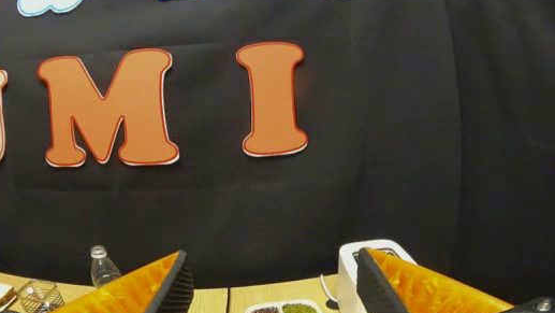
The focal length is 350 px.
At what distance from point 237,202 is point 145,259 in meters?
0.297

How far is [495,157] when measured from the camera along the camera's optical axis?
29.53 inches

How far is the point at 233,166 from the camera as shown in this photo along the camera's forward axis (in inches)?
31.10

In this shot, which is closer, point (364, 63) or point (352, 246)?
point (352, 246)

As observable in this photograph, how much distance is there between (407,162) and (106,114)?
74.9 cm

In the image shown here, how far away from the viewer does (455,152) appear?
85.4cm

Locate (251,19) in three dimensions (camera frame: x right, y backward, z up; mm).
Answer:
(-60, -743, 360)

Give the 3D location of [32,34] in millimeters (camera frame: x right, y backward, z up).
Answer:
(-621, -649, 319)

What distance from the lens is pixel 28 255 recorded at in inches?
29.34

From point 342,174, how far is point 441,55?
457 mm

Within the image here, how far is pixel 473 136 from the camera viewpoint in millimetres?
808

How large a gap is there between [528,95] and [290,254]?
0.732 m

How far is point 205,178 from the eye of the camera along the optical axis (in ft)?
2.570

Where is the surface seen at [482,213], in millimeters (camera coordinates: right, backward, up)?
(543, -790, -194)

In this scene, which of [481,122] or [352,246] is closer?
[352,246]

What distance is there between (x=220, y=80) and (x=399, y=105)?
450mm

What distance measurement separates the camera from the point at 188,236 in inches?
31.41

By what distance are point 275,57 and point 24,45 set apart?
2.138 ft

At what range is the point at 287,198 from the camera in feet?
2.697

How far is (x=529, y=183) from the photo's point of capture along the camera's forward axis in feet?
2.163
